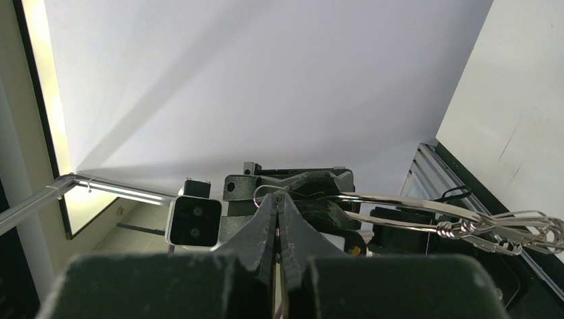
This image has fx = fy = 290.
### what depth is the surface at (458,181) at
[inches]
19.8 in.

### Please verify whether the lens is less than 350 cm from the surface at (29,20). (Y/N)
Y.

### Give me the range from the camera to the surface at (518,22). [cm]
42.7 cm.

